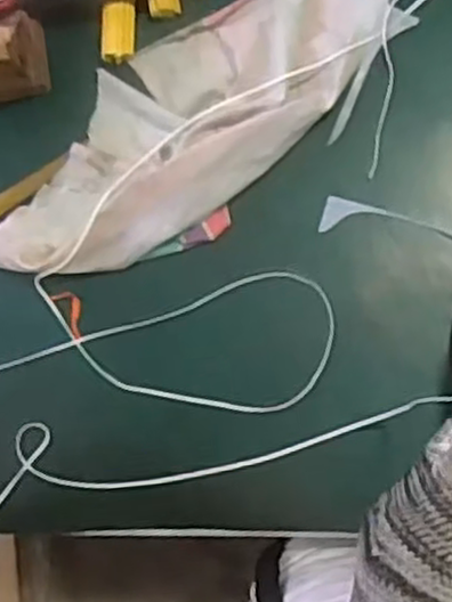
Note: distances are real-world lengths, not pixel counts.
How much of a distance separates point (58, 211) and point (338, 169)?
19.7cm

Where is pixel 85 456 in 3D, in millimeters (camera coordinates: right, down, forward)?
(-98, 109, 585)

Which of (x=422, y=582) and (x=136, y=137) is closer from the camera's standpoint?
(x=422, y=582)

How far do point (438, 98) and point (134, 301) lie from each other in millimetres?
251

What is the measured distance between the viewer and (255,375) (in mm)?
583

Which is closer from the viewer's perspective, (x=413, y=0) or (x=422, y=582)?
(x=422, y=582)

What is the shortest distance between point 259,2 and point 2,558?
2.154 feet

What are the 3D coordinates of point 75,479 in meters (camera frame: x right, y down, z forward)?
(-0.105, 0.125, 0.584)

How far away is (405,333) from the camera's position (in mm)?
549

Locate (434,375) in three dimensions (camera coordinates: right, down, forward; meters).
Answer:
(0.138, 0.049, 0.542)

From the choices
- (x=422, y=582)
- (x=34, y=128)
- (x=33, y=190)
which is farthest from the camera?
(x=34, y=128)

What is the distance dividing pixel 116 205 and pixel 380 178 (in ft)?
0.59

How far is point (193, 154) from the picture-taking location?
21.82 inches

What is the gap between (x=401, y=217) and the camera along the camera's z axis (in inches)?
21.98

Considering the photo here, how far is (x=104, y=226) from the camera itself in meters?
0.57

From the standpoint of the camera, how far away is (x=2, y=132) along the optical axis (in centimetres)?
66.0

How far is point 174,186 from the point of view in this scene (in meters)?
0.55

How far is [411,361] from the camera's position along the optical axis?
1.794 feet

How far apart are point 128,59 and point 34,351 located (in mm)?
213

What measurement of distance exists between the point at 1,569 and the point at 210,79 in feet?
2.00

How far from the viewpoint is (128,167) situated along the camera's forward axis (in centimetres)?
57.2

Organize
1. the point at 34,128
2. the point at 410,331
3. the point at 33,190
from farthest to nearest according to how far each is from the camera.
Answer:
the point at 34,128 > the point at 33,190 > the point at 410,331
